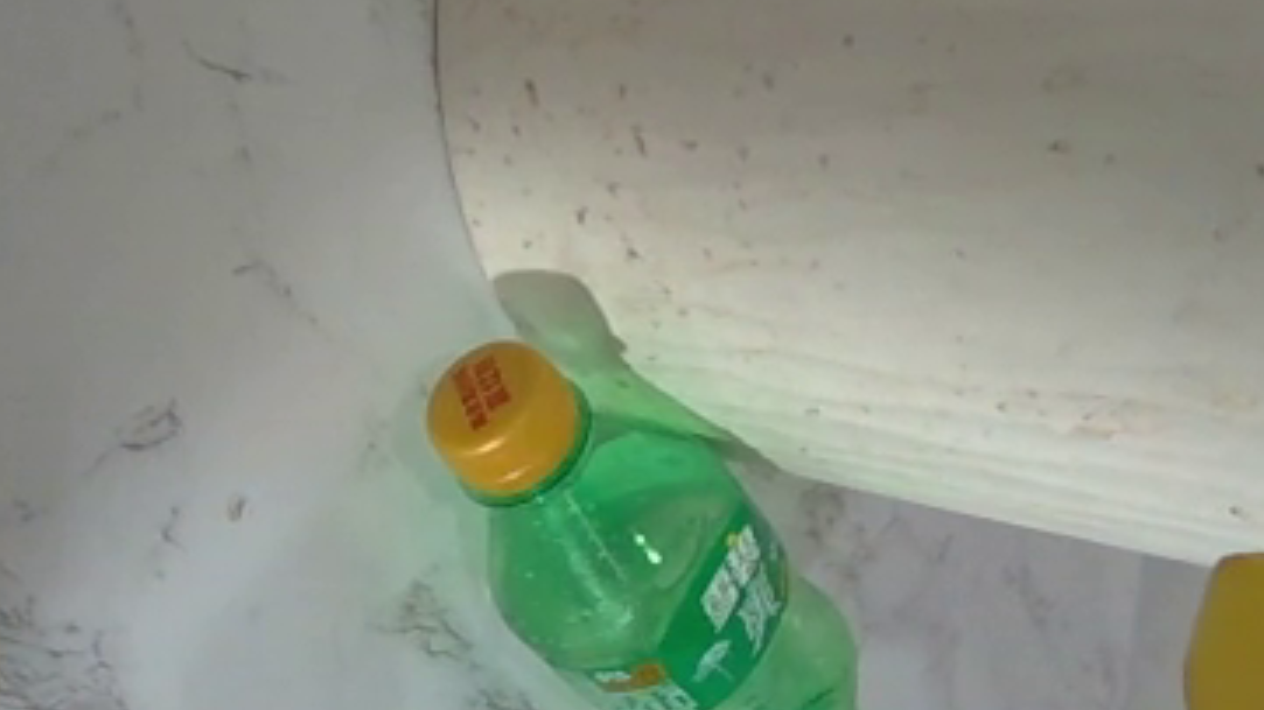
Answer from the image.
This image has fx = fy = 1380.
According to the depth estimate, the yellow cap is 27.9 cm from the camera.
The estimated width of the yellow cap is 3.0 cm.
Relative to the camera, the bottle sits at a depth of 29.8 cm.
